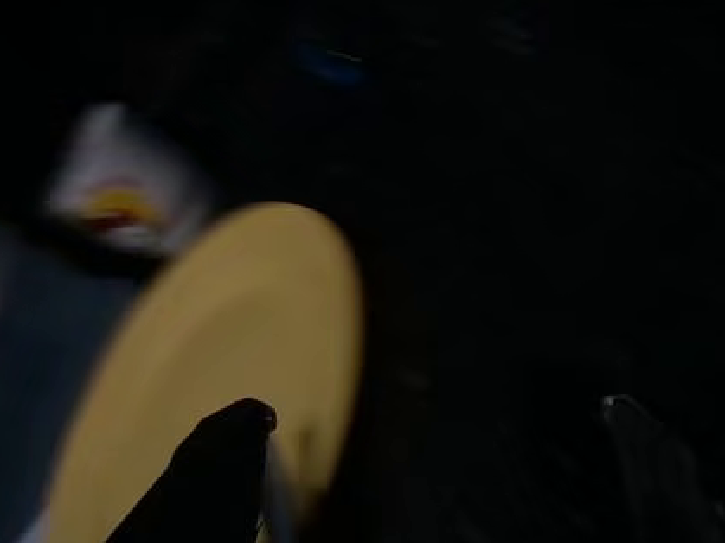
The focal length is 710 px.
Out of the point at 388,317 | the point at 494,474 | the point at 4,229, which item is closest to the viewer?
the point at 494,474

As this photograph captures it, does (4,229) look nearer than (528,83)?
No

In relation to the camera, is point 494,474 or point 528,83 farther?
point 528,83

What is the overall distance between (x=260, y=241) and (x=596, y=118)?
178mm

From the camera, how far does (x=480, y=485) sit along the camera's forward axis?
20.2cm

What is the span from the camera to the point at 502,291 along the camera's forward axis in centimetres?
23.5

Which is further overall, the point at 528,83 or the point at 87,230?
the point at 87,230

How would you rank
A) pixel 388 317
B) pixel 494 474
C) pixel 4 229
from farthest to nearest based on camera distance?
pixel 4 229, pixel 388 317, pixel 494 474

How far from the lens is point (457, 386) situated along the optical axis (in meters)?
0.228

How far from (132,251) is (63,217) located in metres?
0.047

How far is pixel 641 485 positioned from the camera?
0.294 ft

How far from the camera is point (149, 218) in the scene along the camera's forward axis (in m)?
0.439

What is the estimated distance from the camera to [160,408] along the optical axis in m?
0.366

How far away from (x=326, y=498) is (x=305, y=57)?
0.337 meters

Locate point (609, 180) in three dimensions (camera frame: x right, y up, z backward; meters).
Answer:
(0.079, 0.029, -0.222)

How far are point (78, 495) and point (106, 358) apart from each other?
76mm

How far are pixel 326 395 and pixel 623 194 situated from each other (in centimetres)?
12.8

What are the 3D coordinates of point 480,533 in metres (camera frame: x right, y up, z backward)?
(0.033, -0.074, -0.194)

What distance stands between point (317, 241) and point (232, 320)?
0.232 ft

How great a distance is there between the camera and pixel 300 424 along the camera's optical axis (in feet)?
0.886

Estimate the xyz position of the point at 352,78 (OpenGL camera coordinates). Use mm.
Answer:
(-6, 114, -417)

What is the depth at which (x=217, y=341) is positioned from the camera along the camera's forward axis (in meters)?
0.358

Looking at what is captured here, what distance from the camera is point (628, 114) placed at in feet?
0.754
